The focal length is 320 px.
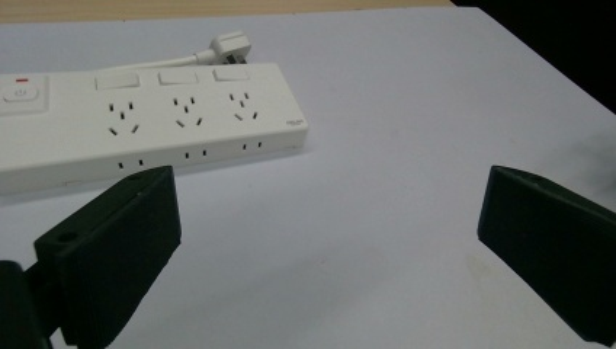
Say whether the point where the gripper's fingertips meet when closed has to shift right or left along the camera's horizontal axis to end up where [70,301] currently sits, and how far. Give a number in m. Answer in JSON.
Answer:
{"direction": "left", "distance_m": 0.053}

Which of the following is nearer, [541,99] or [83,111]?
[83,111]

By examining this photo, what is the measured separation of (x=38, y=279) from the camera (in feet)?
0.181

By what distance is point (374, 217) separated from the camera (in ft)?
0.834

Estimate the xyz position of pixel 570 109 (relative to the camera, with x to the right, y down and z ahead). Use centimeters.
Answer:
(37.7, -9.3, 44.9)

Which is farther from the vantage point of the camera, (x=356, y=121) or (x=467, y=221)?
(x=356, y=121)

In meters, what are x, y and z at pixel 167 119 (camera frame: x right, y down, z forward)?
(-0.103, -0.040, 0.230)

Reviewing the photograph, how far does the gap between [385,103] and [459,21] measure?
31.0 centimetres

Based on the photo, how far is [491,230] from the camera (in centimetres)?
9.0

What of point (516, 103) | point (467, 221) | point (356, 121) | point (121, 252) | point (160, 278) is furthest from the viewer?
point (516, 103)

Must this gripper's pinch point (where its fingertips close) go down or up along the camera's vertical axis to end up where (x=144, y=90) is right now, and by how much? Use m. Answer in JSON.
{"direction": "up", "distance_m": 0.066}

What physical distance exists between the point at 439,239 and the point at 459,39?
36.6 cm

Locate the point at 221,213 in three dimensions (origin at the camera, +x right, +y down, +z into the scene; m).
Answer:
(-0.062, 0.027, 0.225)

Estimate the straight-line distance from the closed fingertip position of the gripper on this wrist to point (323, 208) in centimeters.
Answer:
13.8

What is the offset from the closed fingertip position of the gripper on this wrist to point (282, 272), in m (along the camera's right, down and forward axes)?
(-0.027, 0.064, 0.100)

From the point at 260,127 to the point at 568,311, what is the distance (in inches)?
8.34

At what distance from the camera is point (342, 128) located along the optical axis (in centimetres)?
30.3

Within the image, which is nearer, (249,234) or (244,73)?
(249,234)

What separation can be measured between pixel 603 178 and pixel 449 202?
0.791ft

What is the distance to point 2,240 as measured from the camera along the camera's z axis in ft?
0.599

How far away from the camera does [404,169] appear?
11.51 inches

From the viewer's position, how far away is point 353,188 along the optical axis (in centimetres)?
26.6

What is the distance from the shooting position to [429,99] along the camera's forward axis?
368 millimetres

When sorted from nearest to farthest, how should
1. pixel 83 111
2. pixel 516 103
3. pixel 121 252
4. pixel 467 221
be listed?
pixel 121 252, pixel 83 111, pixel 467 221, pixel 516 103

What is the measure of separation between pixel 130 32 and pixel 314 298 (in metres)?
0.305

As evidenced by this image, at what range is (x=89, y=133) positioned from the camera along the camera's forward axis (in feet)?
0.686

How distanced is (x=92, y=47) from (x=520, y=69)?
22.14 inches
